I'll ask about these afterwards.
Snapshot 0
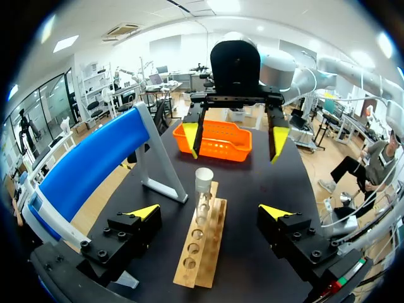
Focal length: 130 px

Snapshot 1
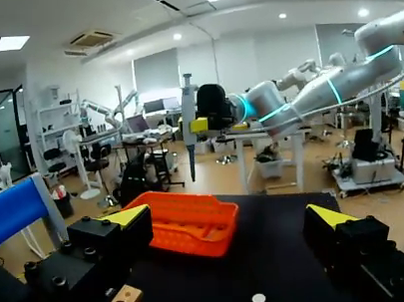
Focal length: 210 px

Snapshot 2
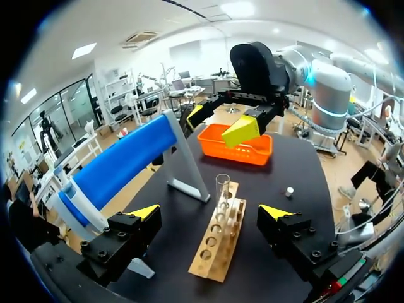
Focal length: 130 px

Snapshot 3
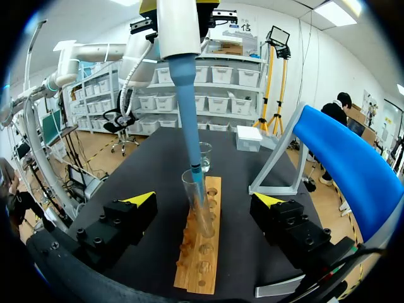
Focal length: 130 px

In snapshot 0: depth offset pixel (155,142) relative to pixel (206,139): -0.7 feet
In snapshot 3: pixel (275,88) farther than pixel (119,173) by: 4.9 feet
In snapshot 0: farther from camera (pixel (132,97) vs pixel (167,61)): Pixel (167,61)
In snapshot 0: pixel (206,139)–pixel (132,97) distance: 7.0 feet
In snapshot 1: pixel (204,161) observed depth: 11.6 feet
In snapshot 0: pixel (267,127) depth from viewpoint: 7.9 feet
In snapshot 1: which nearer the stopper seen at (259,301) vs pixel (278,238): The stopper seen at (259,301)
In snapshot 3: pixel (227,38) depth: 4.4 feet
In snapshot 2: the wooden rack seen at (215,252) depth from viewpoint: 0.7 feet
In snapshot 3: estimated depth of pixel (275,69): 5.7 feet
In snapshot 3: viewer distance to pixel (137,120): 6.9 feet
